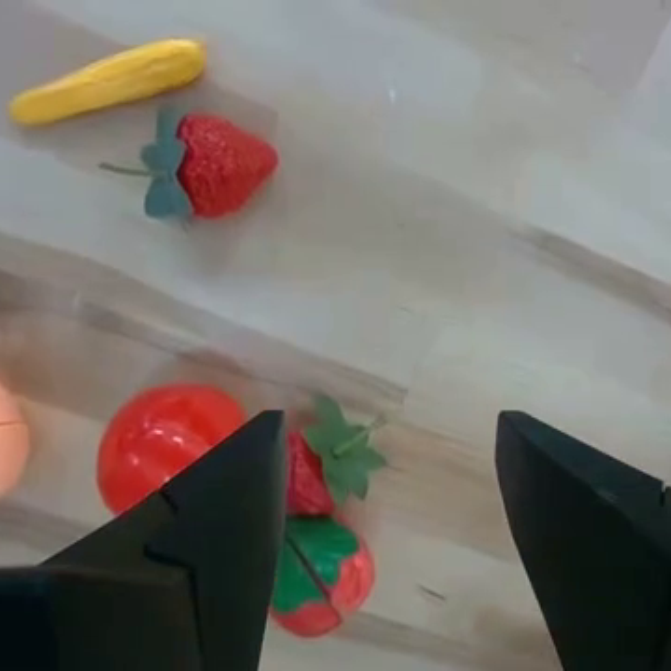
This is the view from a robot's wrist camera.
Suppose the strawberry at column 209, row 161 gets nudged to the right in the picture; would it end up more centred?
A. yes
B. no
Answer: A
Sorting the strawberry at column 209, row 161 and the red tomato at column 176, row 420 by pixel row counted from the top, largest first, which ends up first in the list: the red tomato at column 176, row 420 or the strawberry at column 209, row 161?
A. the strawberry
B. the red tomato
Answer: B
